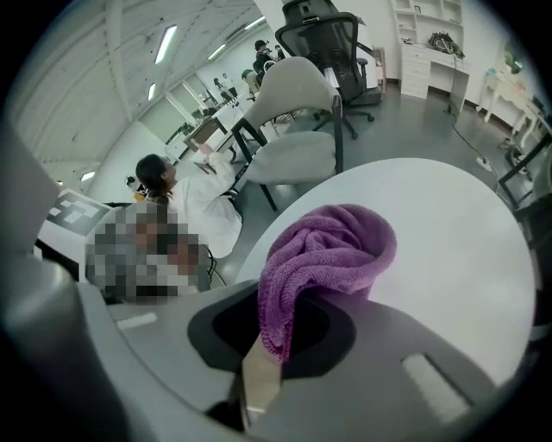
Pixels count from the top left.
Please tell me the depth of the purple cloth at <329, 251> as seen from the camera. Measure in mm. 83 mm from the camera.
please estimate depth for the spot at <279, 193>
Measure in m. It's about 1.109 m away.
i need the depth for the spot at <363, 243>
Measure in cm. The depth is 10.0 cm.
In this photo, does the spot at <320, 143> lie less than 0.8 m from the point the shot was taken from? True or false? true
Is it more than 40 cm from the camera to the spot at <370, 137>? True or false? true
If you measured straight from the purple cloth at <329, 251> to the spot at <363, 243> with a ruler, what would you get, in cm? Approximately 4.3 cm.
